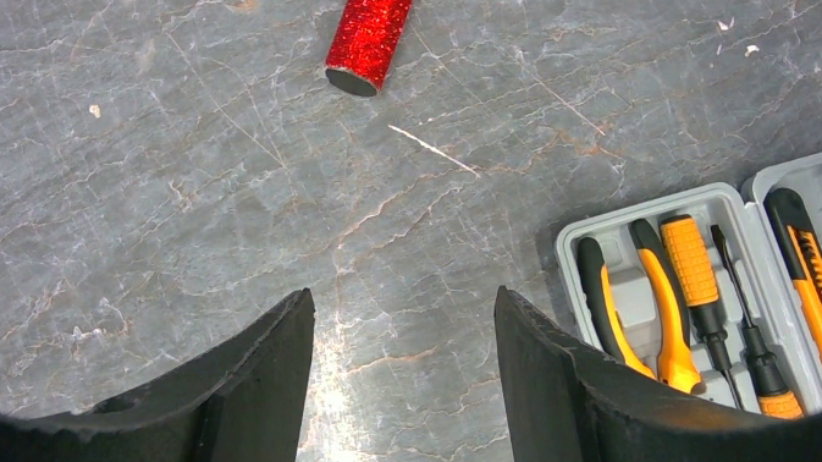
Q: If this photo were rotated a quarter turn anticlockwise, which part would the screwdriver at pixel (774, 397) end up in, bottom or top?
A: Top
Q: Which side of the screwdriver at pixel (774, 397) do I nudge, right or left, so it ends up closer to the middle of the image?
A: Right
